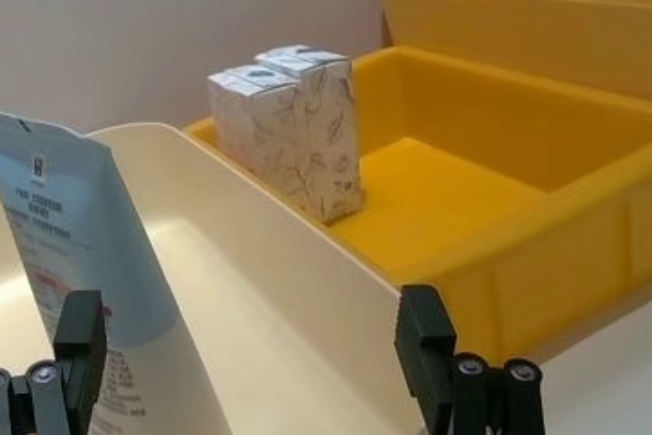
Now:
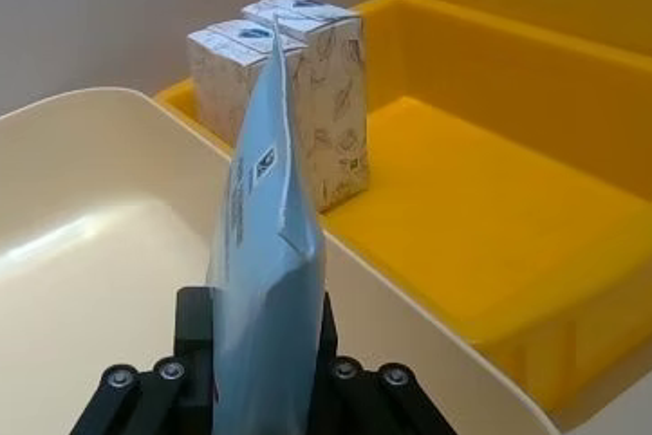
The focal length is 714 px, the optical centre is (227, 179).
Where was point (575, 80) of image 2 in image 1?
[534, 110]
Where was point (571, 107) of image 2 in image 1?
[534, 135]
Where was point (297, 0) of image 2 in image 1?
[299, 49]
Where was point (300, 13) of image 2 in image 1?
[300, 58]
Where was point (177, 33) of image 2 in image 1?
[200, 78]
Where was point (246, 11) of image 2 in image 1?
[258, 58]
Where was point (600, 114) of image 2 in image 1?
[556, 139]
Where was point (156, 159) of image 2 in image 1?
[182, 183]
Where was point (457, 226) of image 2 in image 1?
[436, 237]
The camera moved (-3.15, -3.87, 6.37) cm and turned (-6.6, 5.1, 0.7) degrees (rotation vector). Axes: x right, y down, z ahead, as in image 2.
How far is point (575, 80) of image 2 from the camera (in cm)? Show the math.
Match in image 1: (534, 110)
Lens distortion: small
Corrected for the turn = (534, 110) rotated by (6.6, -5.1, -0.7) degrees = (465, 26)
Shift in x = 465 - 575 = -110 px
Pixels from centre = 465 - 227 = 238 px
Depth = (focal length × move right - pixels from centre × move ahead) / shift = (714 × (-3.15) - 238 × 6.37) / (-110) = (-2249.1 - 1516.06) / (-110) = -3765.16 / (-110) = 34.2 cm
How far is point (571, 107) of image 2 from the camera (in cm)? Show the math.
Match in image 1: (534, 135)
Lens distortion: small
Corrected for the turn = (534, 135) rotated by (6.6, -5.1, -0.7) degrees = (464, 51)
Shift in x = 464 - 571 = -107 px
Pixels from centre = 464 - 227 = 237 px
Depth = (focal length × move right - pixels from centre × move ahead) / shift = (714 × (-3.15) - 237 × 6.37) / (-107) = (-2249.1 - 1509.69) / (-107) = -3758.79 / (-107) = 35.1 cm
